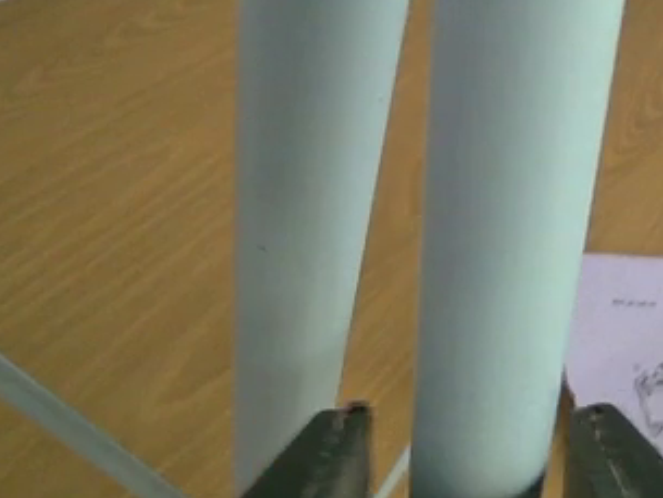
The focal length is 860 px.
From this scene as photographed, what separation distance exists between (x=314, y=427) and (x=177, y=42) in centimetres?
38.4

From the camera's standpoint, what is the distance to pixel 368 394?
331 mm

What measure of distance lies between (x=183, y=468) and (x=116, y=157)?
149mm

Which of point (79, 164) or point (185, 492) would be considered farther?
point (79, 164)

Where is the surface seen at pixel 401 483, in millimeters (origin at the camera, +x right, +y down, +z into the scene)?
(26, 83, 313)

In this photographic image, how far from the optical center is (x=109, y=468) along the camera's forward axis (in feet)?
0.988

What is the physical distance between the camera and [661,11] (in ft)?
1.683

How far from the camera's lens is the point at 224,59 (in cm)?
44.1

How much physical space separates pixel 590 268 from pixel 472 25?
0.297 meters

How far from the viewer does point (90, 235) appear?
1.201ft

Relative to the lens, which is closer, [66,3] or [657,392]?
[657,392]

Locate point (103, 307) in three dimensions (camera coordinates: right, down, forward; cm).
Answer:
(-8.6, 2.1, 34.6)

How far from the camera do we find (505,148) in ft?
0.222

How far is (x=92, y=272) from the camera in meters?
0.355

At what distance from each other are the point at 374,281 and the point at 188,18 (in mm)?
191

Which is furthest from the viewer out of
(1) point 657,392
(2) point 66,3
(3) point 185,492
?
(2) point 66,3

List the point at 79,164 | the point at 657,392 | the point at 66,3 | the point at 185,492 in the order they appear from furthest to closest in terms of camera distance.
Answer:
1. the point at 66,3
2. the point at 79,164
3. the point at 657,392
4. the point at 185,492

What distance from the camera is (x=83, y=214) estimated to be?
373 mm

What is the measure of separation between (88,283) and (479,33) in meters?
0.307

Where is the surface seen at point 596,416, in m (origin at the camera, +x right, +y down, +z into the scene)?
(0.027, 0.017, 0.087)

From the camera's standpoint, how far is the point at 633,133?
0.438m
